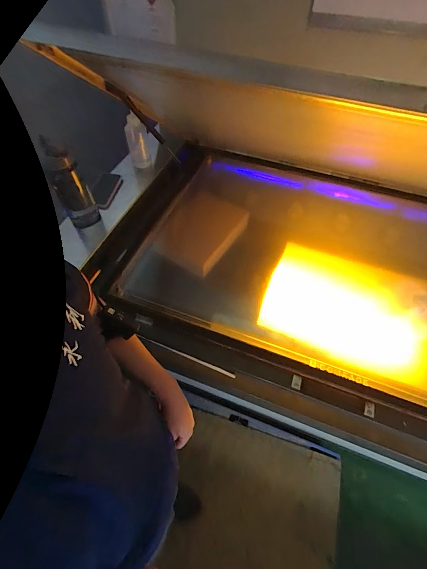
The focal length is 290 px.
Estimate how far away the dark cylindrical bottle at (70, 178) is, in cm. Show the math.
Edges: (41, 135), (89, 227)
Physical size ≈ 29.6 cm
Size in pixels = √((89 − 41)² + (227 − 135)²) = 104 px
Distance = focal length × physical size / size in pixels = 290 × 29.6 / 104 = 82.5 cm
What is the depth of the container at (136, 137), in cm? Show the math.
Edges: (130, 111), (143, 169)
Physical size ≈ 20.8 cm
Size in pixels = √((143 − 130)² + (169 − 111)²) = 59 px
Distance = focal length × physical size / size in pixels = 290 × 20.8 / 59 = 102.2 cm
